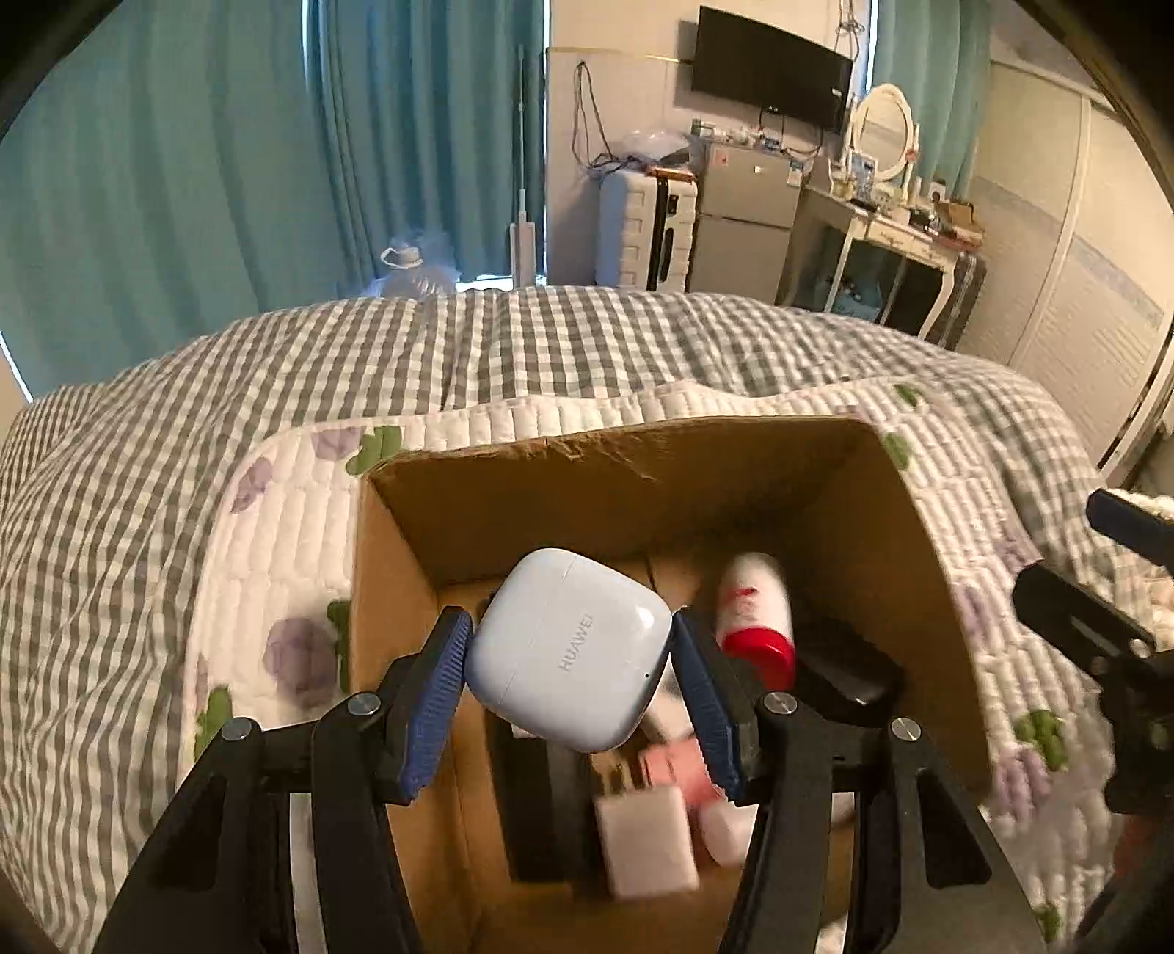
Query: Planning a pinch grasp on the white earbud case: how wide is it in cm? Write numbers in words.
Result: five centimetres
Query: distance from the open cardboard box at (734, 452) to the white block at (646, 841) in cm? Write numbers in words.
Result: seventeen centimetres
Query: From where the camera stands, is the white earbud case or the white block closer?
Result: the white earbud case
